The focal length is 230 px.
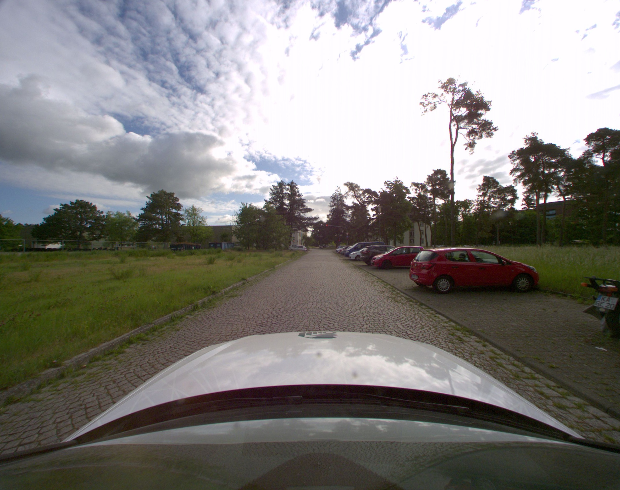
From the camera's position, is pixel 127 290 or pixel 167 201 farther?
pixel 167 201

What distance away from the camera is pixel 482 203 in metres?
70.1

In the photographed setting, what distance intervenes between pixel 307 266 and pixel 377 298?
11.2 meters

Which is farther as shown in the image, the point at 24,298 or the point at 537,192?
the point at 537,192

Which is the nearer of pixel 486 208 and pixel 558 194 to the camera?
pixel 558 194

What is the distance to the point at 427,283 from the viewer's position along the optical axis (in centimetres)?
760

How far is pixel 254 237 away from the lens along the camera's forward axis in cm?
4566

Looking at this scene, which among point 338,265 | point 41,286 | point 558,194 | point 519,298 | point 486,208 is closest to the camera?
point 519,298

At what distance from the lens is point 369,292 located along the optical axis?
25.2 feet

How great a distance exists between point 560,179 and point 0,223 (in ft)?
516

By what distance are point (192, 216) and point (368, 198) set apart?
2287 inches

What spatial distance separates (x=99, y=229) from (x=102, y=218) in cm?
526

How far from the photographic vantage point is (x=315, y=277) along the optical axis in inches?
434

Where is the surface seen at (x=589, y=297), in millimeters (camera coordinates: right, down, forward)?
(4708, 914, 3964)

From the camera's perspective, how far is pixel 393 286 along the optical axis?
29.7 ft

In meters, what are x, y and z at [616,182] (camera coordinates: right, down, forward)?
(45.77, -9.10, 35.11)

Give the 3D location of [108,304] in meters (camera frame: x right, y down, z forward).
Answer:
(-4.75, 1.39, 5.34)

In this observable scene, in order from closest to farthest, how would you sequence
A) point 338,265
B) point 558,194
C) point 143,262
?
point 338,265 → point 143,262 → point 558,194

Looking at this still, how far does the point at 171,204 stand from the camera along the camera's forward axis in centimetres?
7664

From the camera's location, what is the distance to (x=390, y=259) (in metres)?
15.1

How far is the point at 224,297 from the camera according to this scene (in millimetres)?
7483

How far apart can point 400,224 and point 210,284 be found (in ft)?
199

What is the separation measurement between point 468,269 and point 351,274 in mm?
6035
